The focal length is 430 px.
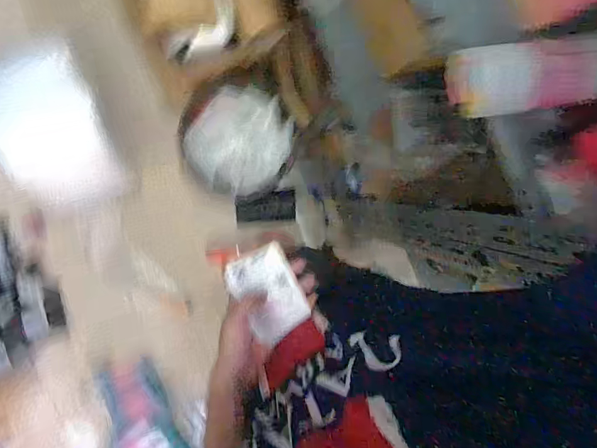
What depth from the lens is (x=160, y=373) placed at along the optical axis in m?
1.608

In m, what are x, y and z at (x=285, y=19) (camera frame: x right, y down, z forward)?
(-0.034, -0.493, 1.036)

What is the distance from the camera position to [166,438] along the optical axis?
1.528 metres

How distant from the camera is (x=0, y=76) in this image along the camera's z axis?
1.386 meters

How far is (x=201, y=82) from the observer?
115.3 centimetres

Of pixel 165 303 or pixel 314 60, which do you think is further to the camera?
pixel 165 303

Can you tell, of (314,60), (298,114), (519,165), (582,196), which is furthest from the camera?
(298,114)

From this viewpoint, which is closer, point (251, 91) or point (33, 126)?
point (251, 91)

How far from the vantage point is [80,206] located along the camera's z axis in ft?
5.252

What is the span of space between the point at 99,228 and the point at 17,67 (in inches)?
24.54

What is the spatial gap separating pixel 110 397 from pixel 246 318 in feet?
4.381

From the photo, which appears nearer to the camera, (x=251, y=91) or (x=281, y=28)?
(x=281, y=28)

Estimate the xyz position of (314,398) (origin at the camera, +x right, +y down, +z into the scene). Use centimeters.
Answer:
(1.5, 17.3, 42.7)

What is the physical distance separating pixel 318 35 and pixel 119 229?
1.076 metres

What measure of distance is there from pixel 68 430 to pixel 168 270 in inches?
28.11

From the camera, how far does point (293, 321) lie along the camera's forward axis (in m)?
0.579

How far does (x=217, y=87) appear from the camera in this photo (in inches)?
46.32

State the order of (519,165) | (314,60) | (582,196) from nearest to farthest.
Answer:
(582,196) < (519,165) < (314,60)

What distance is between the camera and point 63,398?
1577mm

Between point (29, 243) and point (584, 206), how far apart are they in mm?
1685

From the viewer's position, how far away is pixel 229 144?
4.124ft

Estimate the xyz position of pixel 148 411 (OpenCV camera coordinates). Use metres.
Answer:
(-0.567, 0.709, 1.584)

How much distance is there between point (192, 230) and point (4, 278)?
69.0 cm
